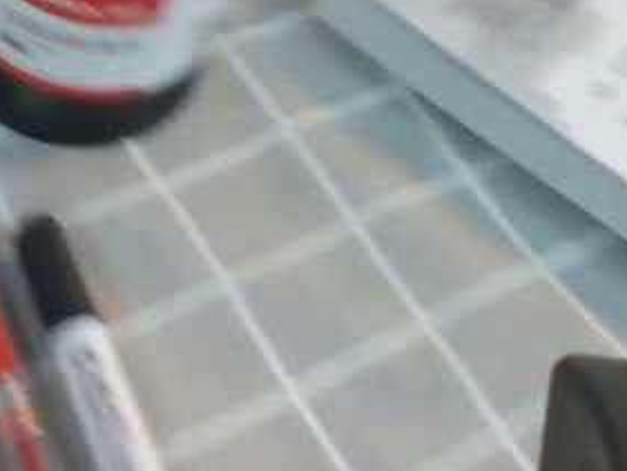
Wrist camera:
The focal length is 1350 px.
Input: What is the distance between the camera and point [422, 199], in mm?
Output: 443 millimetres
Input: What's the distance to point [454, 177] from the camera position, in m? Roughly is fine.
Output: 0.45 metres
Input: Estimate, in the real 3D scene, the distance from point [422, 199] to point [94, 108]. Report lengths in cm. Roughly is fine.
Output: 11 centimetres
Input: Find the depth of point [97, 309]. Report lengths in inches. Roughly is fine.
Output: 15 inches
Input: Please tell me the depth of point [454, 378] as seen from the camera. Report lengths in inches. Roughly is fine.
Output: 16 inches
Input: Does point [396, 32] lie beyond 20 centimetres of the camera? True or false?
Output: True
